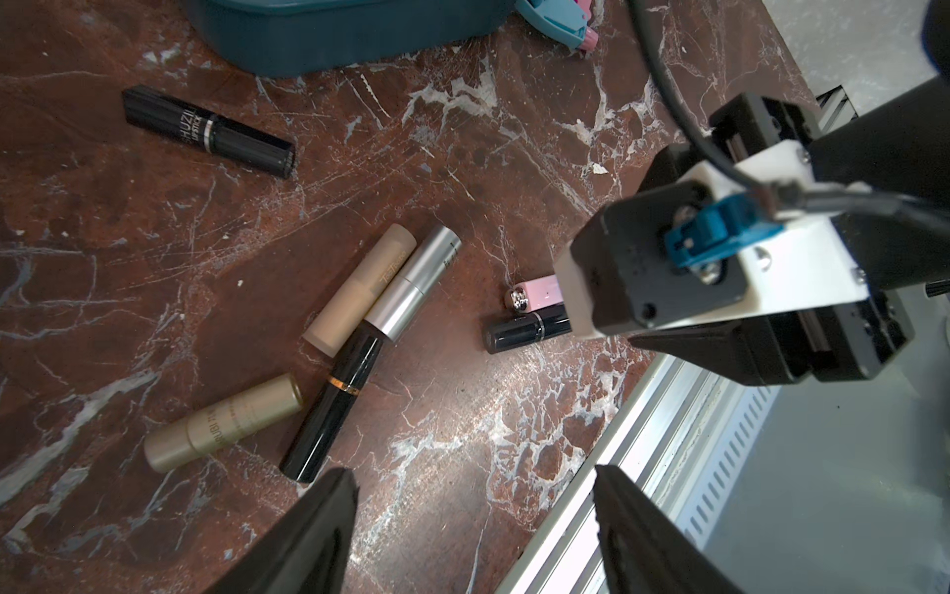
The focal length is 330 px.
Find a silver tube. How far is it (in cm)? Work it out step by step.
Location: (416, 283)
Edge pixels: (379, 330), (453, 231)
Size in pixels = sqrt((453 - 379)^2 + (330 - 231)^2) = 124 px
Actual size: about 7.4 cm
Distance from the camera = focal length * actual size / size in pixels = 330 * 7.4 / 124 = 19.7 cm
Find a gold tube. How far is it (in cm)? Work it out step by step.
Location: (223, 424)
Edge pixels: (213, 404), (231, 443)
Size in pixels = sqrt((231 - 213)^2 + (443 - 404)^2) = 43 px
Actual size: about 2.0 cm
Distance from the camera = focal length * actual size / size in pixels = 330 * 2.0 / 43 = 15.3 cm
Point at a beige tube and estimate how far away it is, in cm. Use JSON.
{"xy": [359, 303], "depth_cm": 19.3}
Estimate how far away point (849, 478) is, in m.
0.365
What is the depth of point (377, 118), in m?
0.228
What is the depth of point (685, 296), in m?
0.086
